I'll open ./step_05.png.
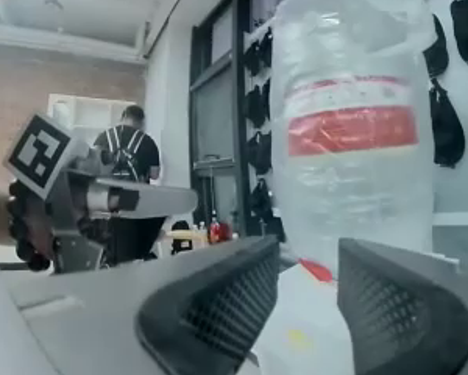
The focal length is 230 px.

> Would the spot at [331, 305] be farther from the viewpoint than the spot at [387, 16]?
yes
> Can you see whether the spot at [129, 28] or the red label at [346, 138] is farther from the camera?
the spot at [129, 28]
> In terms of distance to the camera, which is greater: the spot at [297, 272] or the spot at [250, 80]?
the spot at [250, 80]
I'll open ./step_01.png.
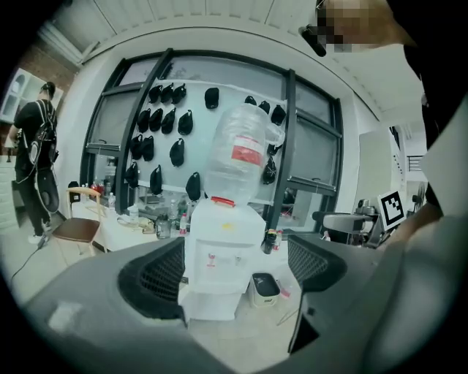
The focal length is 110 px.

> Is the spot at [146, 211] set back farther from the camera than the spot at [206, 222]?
yes
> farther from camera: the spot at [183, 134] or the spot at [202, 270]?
the spot at [183, 134]
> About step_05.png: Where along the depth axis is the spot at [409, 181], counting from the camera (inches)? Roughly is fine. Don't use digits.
ten inches
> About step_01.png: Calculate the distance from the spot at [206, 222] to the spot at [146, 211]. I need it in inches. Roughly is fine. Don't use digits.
forty-six inches
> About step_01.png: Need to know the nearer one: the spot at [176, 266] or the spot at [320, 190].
the spot at [176, 266]
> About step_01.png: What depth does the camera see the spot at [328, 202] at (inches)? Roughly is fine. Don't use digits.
fifty-one inches
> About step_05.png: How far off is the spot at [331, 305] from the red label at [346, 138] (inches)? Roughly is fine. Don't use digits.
nine inches
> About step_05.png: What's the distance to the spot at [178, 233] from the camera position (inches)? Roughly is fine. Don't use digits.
sixty-three inches
